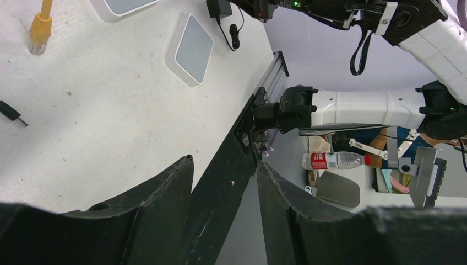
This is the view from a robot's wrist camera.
<question>If a person has spotted the black adapter at (224, 11), is looking leftward in the picture the right advice for finding the yellow network plug at (41, 27)?</question>
<answer>yes</answer>
<question>When swapping the black adapter at (224, 11) and the yellow network plug at (41, 27), which object travels toward the left of the frame: the yellow network plug at (41, 27) or the black adapter at (224, 11)?</question>
<answer>the black adapter</answer>
